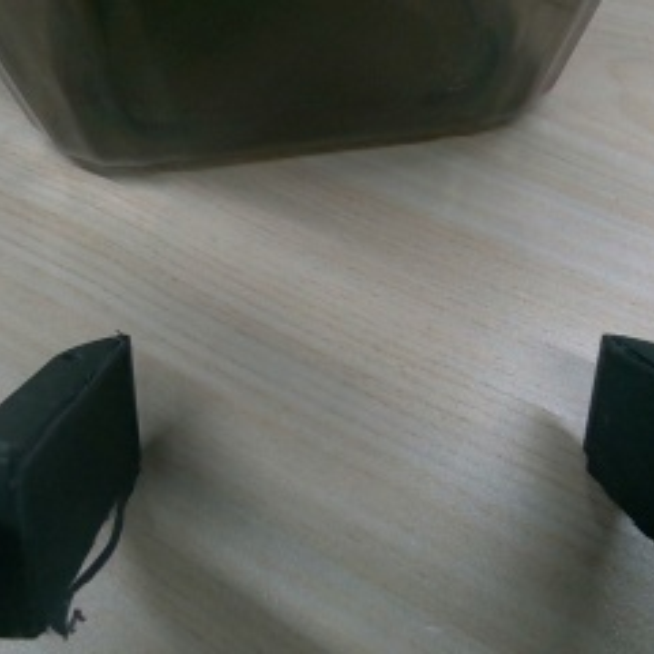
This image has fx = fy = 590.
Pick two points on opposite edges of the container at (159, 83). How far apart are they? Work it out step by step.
Physical size ≈ 11.6 cm
Opposite edges: (9, 84), (551, 84)
Size in the image = 551 - 9 = 542 px
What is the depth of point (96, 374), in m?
0.08
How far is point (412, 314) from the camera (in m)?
0.12
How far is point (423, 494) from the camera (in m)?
0.10
